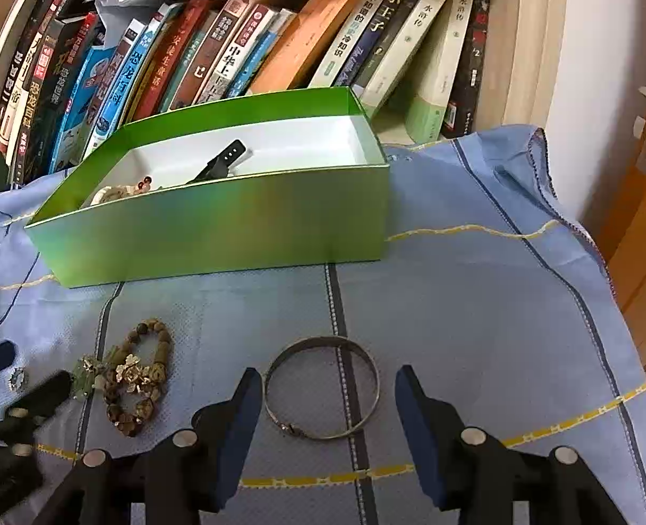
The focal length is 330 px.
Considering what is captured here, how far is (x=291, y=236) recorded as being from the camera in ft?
0.684

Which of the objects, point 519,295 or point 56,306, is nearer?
point 519,295

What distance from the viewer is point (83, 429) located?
14.3 cm

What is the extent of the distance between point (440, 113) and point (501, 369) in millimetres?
302

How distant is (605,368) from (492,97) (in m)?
0.297

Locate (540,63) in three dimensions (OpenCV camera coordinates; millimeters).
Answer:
(197, -191, 213)

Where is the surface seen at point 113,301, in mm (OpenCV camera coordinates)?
(-162, 26, 215)

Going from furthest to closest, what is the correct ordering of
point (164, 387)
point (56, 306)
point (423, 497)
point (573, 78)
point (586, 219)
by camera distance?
point (586, 219) > point (573, 78) > point (56, 306) > point (164, 387) > point (423, 497)

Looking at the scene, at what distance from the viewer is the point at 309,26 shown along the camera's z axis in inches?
10.98

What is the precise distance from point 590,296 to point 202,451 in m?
0.253

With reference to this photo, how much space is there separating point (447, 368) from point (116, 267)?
0.788 ft

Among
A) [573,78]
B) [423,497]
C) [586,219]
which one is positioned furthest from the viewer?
[586,219]

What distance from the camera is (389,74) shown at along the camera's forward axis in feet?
1.016

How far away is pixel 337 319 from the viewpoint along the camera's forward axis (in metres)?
0.196

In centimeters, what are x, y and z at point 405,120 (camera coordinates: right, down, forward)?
(10.9, -19.3, 40.4)

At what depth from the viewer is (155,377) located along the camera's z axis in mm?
163

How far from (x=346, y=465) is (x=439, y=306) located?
11.2cm

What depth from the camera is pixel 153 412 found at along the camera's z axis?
155mm

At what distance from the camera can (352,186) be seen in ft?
0.608

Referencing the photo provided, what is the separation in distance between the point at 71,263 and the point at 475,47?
452mm

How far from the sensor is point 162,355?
0.178m

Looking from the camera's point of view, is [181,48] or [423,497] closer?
[423,497]

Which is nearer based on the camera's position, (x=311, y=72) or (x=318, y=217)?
(x=318, y=217)
